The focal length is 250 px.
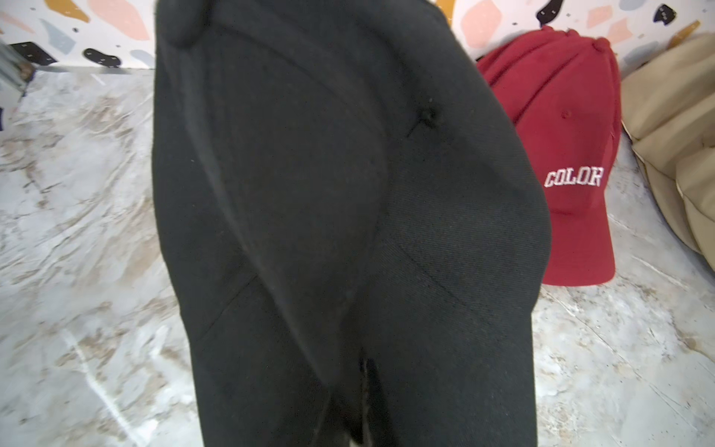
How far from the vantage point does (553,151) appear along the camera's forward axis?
0.26m

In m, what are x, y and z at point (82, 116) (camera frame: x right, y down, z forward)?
(-0.369, -0.150, 0.339)

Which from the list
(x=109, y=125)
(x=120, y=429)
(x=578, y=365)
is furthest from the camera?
(x=109, y=125)

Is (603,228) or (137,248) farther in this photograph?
(603,228)

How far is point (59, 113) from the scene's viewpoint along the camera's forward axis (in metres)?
0.34

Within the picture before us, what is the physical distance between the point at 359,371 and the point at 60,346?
336 millimetres

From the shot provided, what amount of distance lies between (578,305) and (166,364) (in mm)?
446

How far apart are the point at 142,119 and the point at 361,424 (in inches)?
17.49

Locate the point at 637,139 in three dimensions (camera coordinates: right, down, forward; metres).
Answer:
(0.391, -0.120, 0.342)

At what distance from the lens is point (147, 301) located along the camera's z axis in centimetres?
26.2

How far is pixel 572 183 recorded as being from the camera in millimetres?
264

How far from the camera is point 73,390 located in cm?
23.3

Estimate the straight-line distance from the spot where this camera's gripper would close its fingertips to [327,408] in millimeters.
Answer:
26

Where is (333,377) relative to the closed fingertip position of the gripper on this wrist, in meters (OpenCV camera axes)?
(-0.007, -0.001, -0.004)

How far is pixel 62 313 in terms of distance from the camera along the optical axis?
25.5 centimetres

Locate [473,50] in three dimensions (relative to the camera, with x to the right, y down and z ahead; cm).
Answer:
(18.3, -25.9, 37.9)

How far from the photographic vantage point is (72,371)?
0.24m

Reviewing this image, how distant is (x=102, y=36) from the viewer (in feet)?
1.16

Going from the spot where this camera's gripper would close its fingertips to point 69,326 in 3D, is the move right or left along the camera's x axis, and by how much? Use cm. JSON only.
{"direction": "left", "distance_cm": 28.7}

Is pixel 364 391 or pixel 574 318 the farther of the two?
pixel 574 318

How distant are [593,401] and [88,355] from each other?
0.51 meters

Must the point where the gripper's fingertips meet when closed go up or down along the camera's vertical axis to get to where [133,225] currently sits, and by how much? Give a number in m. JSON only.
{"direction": "up", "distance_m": 0.059}

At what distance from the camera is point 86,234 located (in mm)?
284

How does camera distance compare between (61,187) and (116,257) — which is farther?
(61,187)

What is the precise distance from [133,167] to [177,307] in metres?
0.19

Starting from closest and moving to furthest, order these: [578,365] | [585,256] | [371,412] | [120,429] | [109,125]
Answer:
[371,412]
[120,429]
[578,365]
[585,256]
[109,125]
